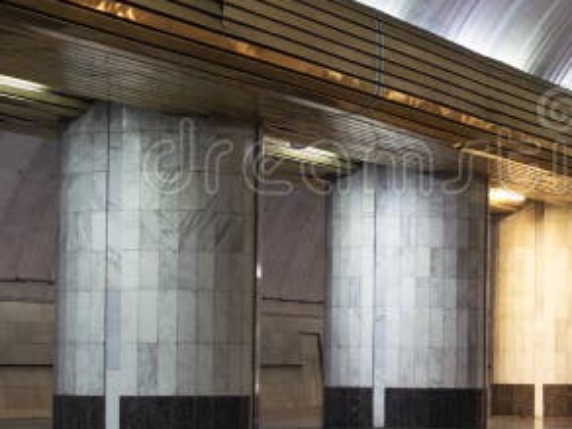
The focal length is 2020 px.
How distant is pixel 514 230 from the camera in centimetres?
3204

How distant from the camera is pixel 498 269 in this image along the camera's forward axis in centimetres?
3230

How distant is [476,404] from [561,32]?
193 inches

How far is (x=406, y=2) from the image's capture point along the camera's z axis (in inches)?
847

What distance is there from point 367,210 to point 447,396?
260 centimetres

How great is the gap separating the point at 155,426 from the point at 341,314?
6.02m

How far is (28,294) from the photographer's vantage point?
30.4 m

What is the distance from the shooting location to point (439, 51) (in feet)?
70.2

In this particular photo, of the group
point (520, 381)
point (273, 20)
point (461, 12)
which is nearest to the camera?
point (273, 20)

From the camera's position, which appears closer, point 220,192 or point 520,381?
point 220,192

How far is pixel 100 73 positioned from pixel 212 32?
1666mm

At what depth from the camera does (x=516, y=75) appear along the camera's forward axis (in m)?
23.7

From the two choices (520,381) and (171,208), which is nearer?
(171,208)

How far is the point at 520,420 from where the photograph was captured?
99.3ft

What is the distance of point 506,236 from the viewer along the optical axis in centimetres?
3208

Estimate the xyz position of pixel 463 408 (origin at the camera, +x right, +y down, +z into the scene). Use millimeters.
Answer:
(2274, 2490, 25982)

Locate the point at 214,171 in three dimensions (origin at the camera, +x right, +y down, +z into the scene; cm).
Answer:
(-73, -44, 2088)

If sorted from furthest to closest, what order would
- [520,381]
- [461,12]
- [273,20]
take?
[520,381] → [461,12] → [273,20]

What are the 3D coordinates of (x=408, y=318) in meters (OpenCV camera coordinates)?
(1.58, 1.34, 26.07)

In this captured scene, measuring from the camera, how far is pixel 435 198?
2606cm

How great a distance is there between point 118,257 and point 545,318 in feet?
42.3

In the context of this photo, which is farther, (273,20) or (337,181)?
(337,181)

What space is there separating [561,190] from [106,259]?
10442 mm
